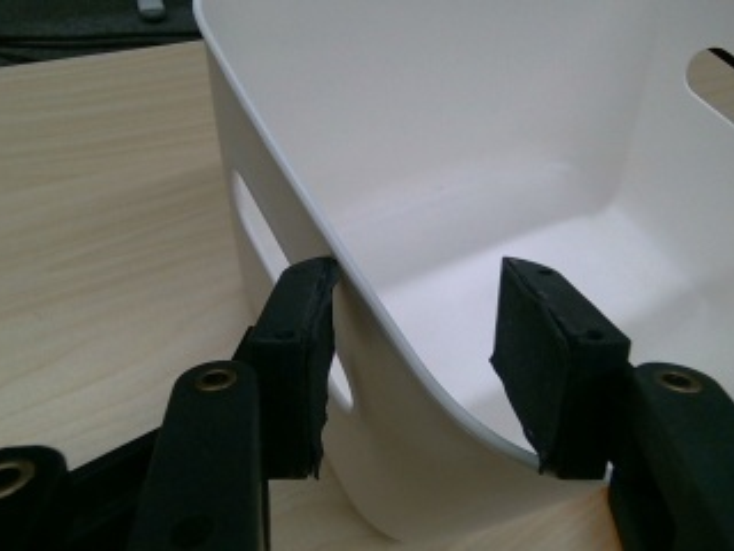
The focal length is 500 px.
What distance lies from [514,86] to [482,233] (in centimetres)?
8.7

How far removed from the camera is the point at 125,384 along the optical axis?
0.224 m

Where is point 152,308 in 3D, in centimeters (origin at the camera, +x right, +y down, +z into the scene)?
(-10.5, 1.6, 24.6)

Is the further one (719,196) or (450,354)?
(719,196)

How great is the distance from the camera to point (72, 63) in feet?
1.120

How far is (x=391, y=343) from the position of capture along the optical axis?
0.090m

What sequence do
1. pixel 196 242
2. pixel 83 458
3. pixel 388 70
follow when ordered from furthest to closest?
pixel 196 242 → pixel 388 70 → pixel 83 458

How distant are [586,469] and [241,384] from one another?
0.055 metres

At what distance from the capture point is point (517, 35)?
0.267 meters

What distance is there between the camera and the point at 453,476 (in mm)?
97

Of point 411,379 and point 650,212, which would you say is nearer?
point 411,379

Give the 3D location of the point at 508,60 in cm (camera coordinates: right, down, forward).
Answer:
(7.9, -11.9, 27.4)

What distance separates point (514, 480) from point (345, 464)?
10.3cm

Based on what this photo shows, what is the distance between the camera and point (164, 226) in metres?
0.274

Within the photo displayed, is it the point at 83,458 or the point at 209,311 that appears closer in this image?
the point at 83,458

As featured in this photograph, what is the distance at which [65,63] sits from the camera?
0.341 metres

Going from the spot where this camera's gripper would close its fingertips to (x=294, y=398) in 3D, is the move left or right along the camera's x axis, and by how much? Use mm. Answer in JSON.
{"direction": "left", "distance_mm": 23}

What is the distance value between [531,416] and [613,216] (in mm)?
274

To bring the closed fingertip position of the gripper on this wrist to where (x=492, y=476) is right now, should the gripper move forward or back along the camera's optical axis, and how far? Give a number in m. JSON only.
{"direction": "back", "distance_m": 0.024}

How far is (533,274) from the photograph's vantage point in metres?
0.091

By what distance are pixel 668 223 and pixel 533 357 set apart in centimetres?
27.4

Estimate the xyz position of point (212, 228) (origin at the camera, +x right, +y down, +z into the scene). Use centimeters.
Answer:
(-8.6, -2.6, 27.8)

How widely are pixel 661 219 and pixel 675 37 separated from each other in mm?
104

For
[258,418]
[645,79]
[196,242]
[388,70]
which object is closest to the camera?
[258,418]

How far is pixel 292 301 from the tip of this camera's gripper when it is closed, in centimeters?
3.6

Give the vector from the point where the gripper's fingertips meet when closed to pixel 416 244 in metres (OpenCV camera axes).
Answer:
(0.016, -0.025, 0.170)

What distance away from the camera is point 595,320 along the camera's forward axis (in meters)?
0.077
